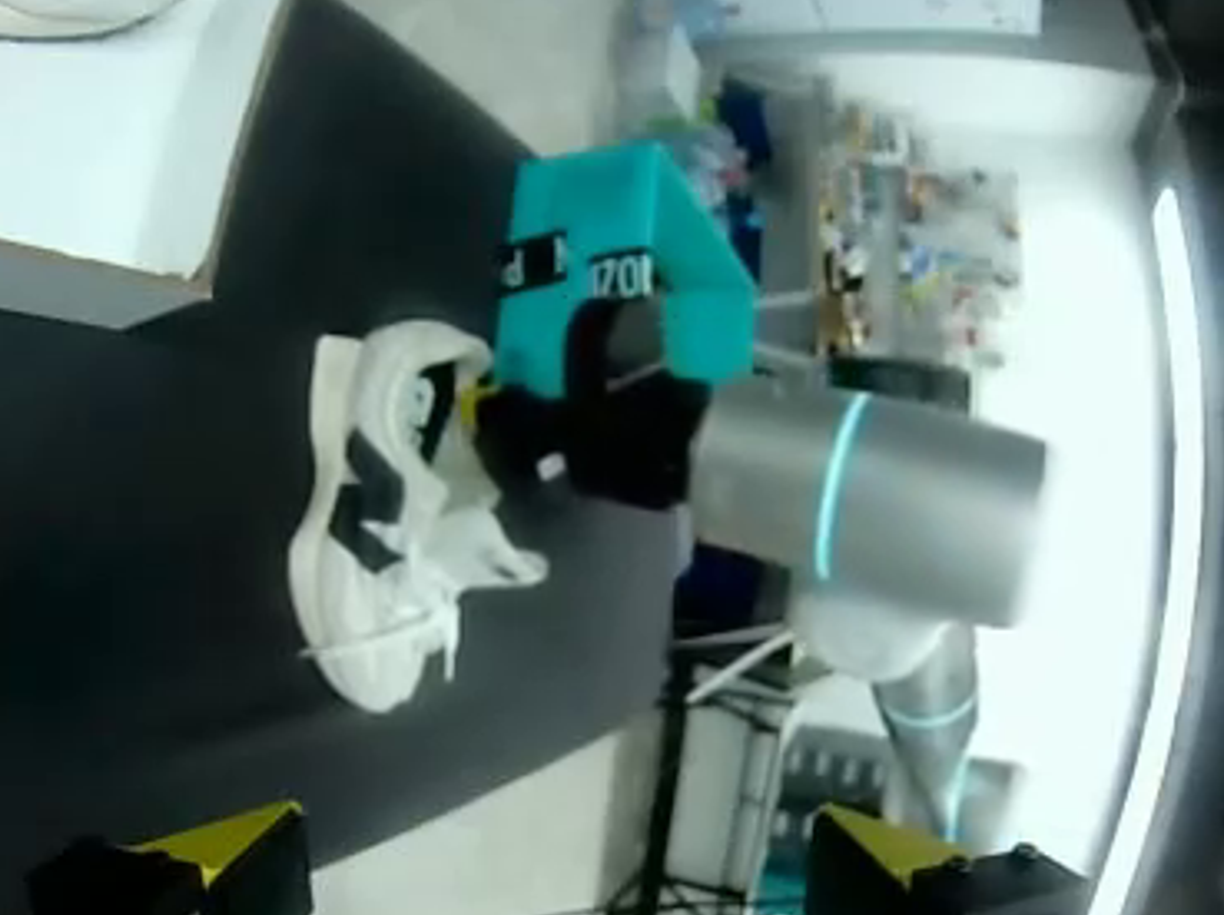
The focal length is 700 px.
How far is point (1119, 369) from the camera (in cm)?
252.6
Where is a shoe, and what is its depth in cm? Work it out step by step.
Pixel: (403, 535)
Opposite edges: (294, 541), (496, 487)
Span in pixels = √((496 − 294)² + (541 − 487)²) = 209 px
Real span ≈ 14.8 cm
Distance = focal length × real span ÷ span in pixels = 700 × 14.8 ÷ 209 = 49.6 cm
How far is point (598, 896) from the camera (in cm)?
299.4
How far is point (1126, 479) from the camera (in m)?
2.51
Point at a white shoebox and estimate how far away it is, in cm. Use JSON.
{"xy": [97, 207], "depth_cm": 29.8}
